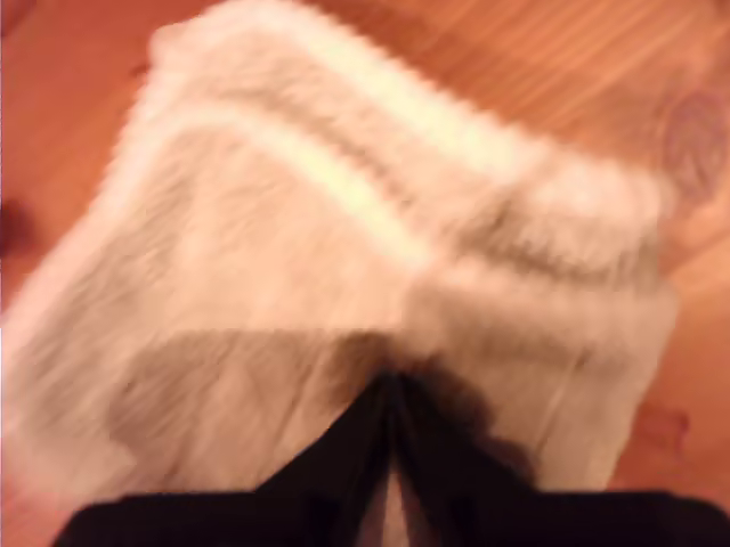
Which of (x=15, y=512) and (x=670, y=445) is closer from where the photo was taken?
(x=670, y=445)

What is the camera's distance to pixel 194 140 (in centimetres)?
14.7

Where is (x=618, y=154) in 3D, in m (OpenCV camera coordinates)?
(0.060, -0.032, 0.128)

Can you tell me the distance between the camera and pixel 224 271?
0.150 meters

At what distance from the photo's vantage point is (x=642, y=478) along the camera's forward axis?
12.8 cm

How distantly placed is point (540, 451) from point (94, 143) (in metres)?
0.166

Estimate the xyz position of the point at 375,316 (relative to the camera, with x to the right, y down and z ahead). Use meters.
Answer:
(-0.001, 0.009, 0.137)

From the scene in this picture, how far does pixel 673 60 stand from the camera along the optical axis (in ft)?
0.409

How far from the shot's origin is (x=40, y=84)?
17.8cm

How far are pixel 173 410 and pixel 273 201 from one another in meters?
0.070

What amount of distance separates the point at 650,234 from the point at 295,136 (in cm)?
9.3

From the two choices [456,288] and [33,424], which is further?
[33,424]

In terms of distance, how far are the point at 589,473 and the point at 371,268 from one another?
0.074 m

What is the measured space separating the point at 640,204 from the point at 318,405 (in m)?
0.098

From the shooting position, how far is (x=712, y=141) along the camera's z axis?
12.3 centimetres

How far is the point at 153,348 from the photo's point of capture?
0.512 feet

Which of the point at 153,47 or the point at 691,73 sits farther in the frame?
the point at 153,47

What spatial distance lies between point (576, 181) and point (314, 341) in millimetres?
80

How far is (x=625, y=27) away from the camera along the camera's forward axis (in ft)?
0.419

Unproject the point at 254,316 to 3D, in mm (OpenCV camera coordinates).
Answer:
(-36, 9, 149)

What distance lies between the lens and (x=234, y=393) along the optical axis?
0.152 metres
